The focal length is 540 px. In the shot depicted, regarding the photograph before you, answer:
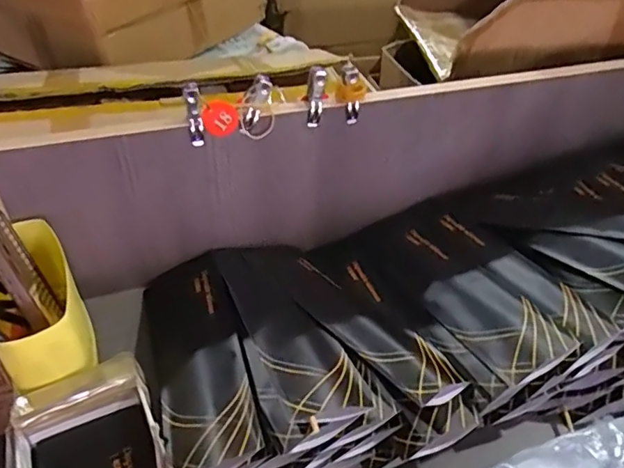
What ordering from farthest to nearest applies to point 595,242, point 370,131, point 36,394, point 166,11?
point 166,11, point 370,131, point 595,242, point 36,394

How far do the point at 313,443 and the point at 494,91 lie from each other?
1.434 feet

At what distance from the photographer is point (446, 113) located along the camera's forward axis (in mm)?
616

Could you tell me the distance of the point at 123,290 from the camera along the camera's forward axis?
0.62m

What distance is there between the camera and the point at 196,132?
0.53m

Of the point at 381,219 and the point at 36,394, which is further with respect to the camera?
the point at 381,219

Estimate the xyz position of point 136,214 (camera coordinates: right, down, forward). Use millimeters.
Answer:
(-184, -20, 577)

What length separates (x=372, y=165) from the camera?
0.63 m

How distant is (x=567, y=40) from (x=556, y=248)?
13.70 inches

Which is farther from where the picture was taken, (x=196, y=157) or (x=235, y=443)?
(x=196, y=157)

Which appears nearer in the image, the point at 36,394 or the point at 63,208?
the point at 36,394

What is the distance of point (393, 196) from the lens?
0.67 metres

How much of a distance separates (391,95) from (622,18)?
37.9 centimetres

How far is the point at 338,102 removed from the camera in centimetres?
55.5

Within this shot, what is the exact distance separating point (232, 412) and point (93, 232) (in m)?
0.27

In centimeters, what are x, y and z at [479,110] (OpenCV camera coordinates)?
(19.6, -14.5, 62.2)

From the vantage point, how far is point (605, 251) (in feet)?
1.70

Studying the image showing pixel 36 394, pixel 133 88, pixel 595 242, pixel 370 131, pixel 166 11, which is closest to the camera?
pixel 36 394

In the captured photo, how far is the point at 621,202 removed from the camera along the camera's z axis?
0.60 metres

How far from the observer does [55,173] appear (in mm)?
519

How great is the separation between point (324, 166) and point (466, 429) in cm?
31.1

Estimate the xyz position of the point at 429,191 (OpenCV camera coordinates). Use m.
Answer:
(0.148, -0.054, 0.673)

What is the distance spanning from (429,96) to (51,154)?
1.280 ft
